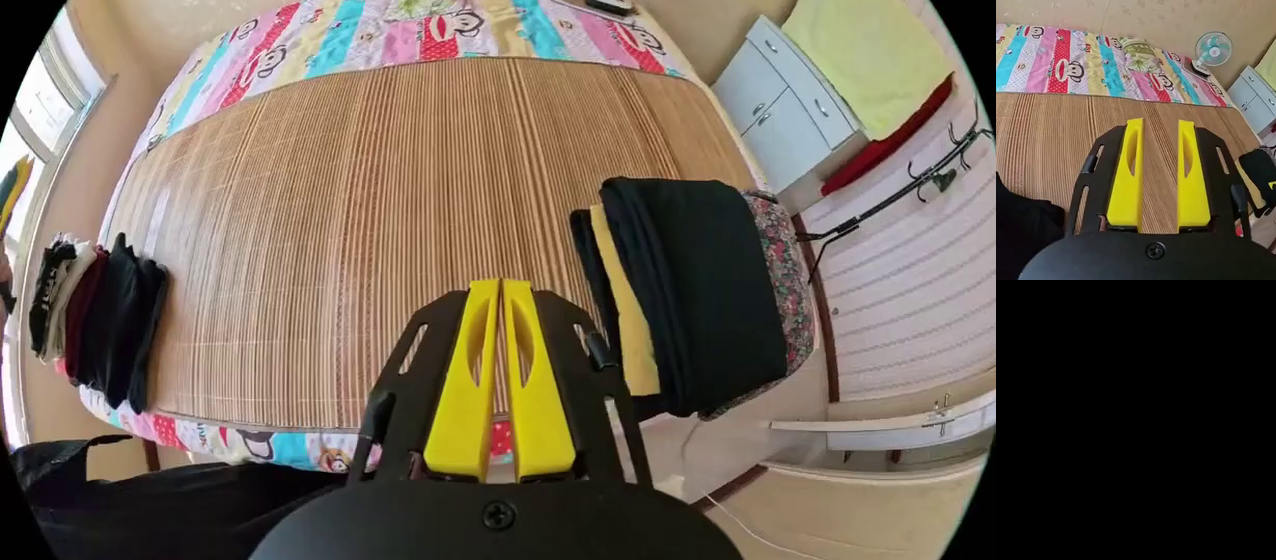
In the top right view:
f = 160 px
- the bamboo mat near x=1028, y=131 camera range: 57.9cm.
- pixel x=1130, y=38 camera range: 120.8cm.
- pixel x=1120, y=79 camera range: 95.1cm.
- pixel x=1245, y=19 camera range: 120.7cm.
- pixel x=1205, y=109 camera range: 109.7cm.
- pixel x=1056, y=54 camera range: 86.6cm.
